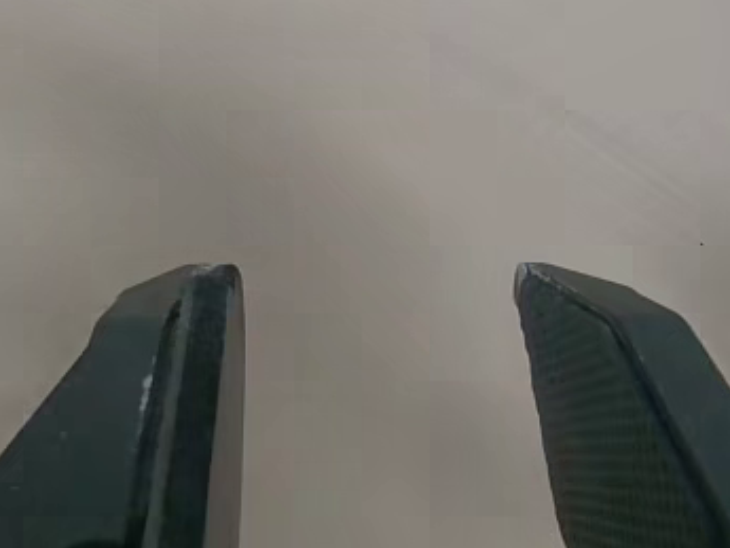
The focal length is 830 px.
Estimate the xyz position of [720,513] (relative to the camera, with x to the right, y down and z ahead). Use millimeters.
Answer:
(25, 17, 62)

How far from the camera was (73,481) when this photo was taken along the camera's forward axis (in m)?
0.06

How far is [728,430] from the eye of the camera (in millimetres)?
67

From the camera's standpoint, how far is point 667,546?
0.219 ft

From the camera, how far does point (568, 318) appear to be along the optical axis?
8.7 cm

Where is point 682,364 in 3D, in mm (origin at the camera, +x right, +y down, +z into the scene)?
(26, 8, 72)

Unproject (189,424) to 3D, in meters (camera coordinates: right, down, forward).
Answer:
(-0.014, 0.012, 0.065)

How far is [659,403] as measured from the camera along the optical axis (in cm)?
6.9

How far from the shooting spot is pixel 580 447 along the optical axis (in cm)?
8.3

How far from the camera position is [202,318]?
0.07 metres

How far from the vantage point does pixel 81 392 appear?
0.07 meters

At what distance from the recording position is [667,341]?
7.5cm
